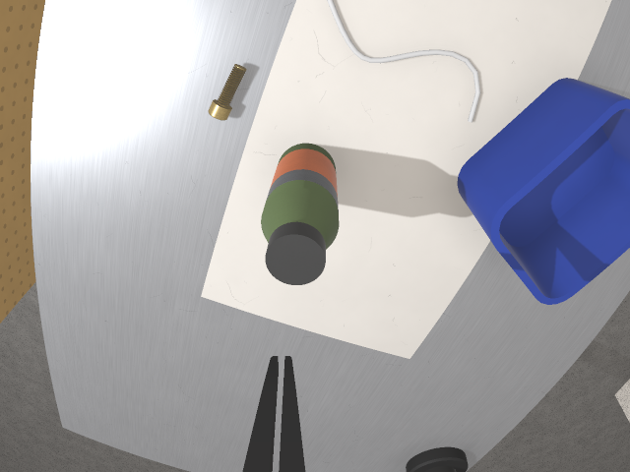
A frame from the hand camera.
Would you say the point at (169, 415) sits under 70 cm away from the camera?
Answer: Yes
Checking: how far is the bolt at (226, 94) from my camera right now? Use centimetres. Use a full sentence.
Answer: The camera is separated from the bolt at (226, 94) by 27.6 cm.
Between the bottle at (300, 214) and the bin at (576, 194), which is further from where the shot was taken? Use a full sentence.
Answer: For the bin at (576, 194) versus the bottle at (300, 214), the deeper object is the bin.
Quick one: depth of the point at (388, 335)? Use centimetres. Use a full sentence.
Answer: The depth of the point at (388, 335) is 39.5 cm.
